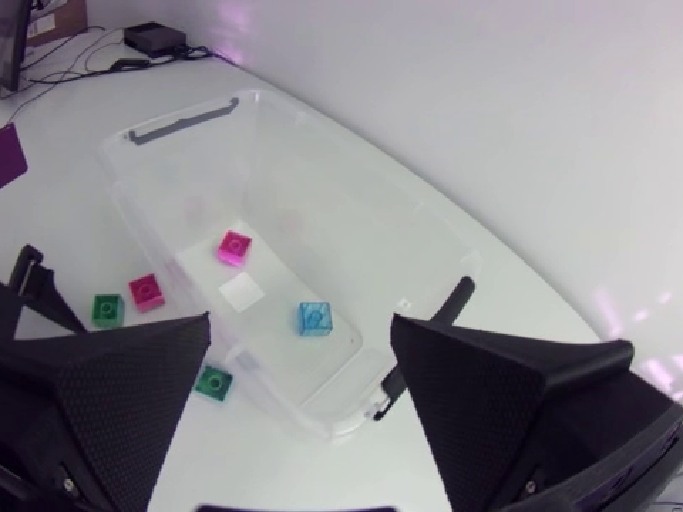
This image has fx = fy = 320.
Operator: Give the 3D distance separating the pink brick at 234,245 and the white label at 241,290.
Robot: 5.5 cm
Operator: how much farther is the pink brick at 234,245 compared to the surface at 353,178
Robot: 8.7 cm
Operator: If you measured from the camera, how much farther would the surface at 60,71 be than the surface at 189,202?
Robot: 20.5 cm
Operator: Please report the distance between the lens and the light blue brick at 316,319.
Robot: 33.7 cm
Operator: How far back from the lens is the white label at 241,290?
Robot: 35.5 cm
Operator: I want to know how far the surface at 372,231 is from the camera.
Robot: 29.1 cm
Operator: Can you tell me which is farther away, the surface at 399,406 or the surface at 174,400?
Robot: the surface at 399,406
